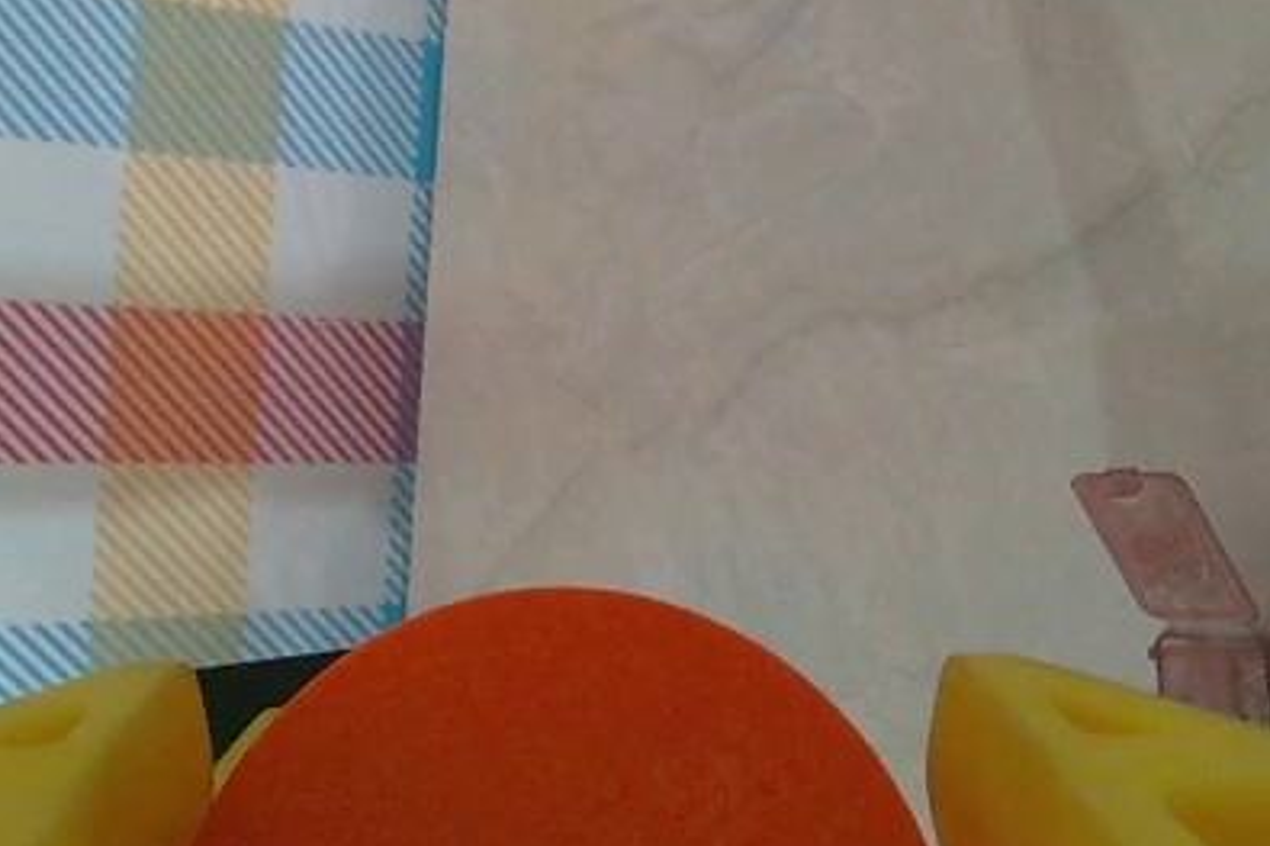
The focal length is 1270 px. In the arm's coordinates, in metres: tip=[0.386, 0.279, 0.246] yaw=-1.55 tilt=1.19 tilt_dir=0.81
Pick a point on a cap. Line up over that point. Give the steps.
Cap: at (551, 809)
Spot straight below the gripper: (561, 725)
Error right in the picture ≈ 0.009 m
Error up in the picture ≈ -0.004 m
Picture right, in the arm's axes = (cos(yaw), sin(yaw)) = (cos(-1.55), sin(-1.55)) = (0.021, -1.000)
Picture up, in the arm's axes = (-sin(yaw), cos(yaw)) = (1.000, 0.021)
Move = error right × picture right + error up × picture up = 0.009 × (0.021, -1.000) + (-0.004) × (1.000, 0.021) = (-0.004, -0.009) m
Target = tip + move = (0.386, 0.279) + (-0.004, -0.009) = (0.382, 0.270) m
Distance to move = √((-0.004)² + (-0.009)²) = 0.010 m
Lined up before the move (within 0.02 m)? 0.010 < 0.02, so yes
